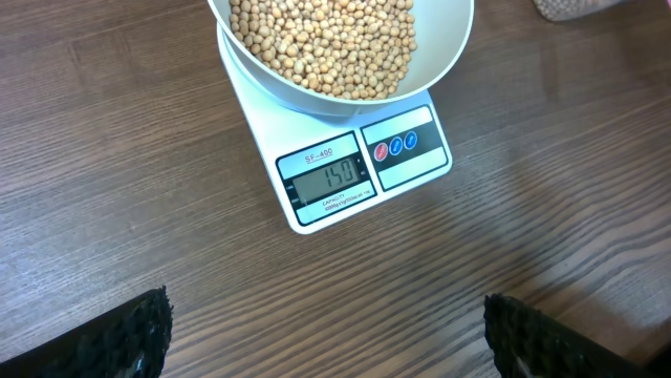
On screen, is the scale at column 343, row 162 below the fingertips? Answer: no
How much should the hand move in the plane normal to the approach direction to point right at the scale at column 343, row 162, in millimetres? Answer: 6 millimetres to the right, 26 millimetres down
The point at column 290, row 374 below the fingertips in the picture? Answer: yes
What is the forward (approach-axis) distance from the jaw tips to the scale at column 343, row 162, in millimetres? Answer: 179 millimetres
